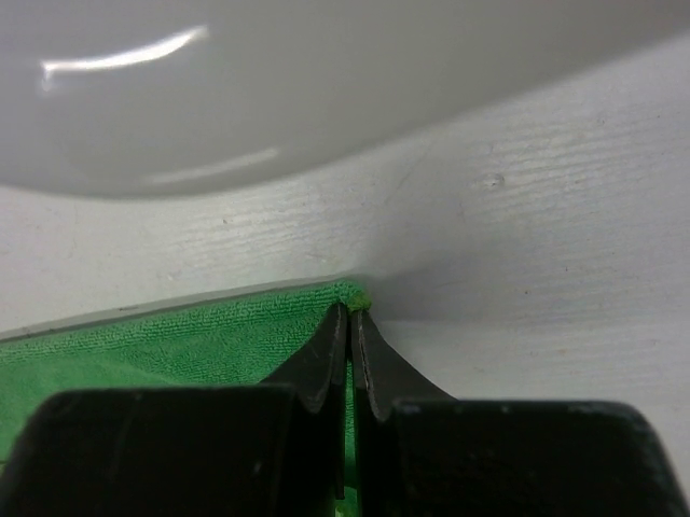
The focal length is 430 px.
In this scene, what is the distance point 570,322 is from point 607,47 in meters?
0.082

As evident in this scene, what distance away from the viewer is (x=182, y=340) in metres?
0.171

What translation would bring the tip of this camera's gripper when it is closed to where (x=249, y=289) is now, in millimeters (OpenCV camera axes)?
(-37, -9, 8)

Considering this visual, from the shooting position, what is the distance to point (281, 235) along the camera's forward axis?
0.144 meters

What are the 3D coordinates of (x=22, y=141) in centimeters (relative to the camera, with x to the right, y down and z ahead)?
(-11.5, -4.3, 14.5)

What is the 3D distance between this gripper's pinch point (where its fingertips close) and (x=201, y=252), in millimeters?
59

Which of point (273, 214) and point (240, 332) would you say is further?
point (240, 332)

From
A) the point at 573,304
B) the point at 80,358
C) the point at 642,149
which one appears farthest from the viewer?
the point at 80,358

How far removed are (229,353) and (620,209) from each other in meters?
0.144

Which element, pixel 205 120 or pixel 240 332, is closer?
pixel 205 120

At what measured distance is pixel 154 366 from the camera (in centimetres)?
18.0

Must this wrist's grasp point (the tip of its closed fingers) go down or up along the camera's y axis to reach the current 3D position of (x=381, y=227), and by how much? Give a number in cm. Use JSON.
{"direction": "up", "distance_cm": 3.0}

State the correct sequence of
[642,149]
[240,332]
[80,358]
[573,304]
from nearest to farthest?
[642,149]
[573,304]
[240,332]
[80,358]

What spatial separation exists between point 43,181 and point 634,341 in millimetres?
213

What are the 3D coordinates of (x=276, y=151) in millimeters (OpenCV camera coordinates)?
(-24, -35, 130)

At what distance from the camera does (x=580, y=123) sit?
11.0 cm

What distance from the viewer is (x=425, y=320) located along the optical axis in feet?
0.491

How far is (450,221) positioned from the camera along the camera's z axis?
0.427ft

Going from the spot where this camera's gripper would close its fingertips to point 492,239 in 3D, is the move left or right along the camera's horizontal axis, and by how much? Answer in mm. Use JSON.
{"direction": "right", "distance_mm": 44}

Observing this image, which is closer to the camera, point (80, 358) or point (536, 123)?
point (536, 123)

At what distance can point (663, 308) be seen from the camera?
0.428 ft

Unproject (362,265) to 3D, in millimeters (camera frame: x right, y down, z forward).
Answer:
(3, 0, 144)

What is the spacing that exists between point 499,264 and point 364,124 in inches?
2.37

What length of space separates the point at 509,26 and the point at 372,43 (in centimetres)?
3.4

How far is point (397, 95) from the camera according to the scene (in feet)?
0.379

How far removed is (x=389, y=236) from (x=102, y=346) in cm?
13.4

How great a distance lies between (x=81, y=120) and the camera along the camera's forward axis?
0.137 metres
